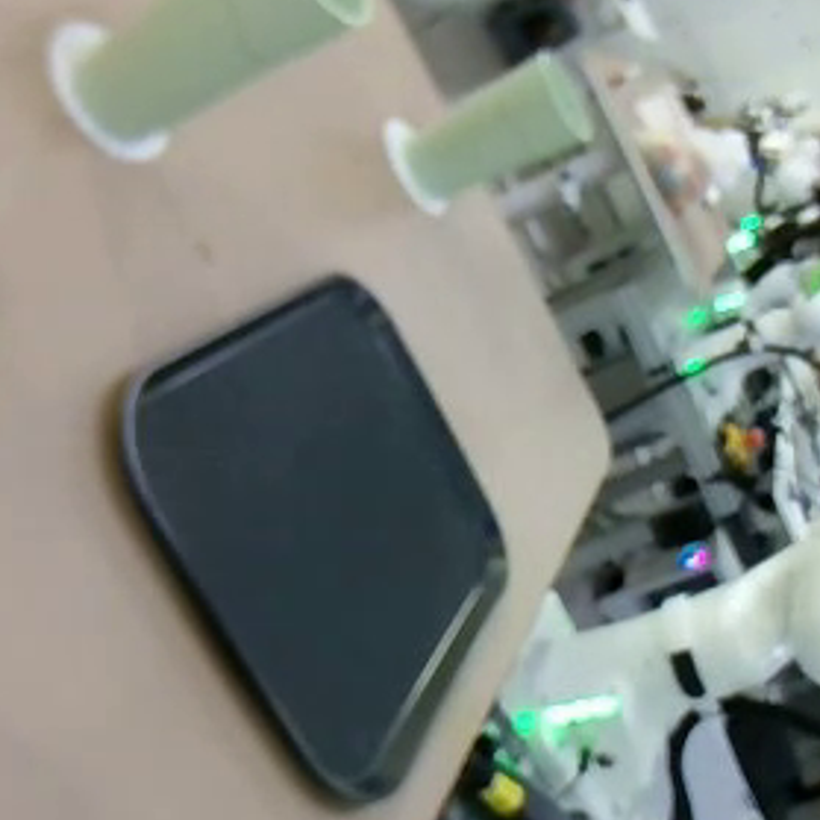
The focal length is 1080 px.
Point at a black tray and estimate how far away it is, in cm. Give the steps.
Position in the image: (304, 486)
Opposite edges: (223, 336), (431, 718)
Apparent size = sqrt((431 - 223)^2 + (718 - 336)^2) = 435 px
Real size: about 25.9 cm
Distance = focal length * real size / apparent size = 1080 * 25.9 / 435 = 64.3 cm
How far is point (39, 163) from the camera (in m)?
0.50
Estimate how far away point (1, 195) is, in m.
0.47
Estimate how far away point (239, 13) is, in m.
0.50
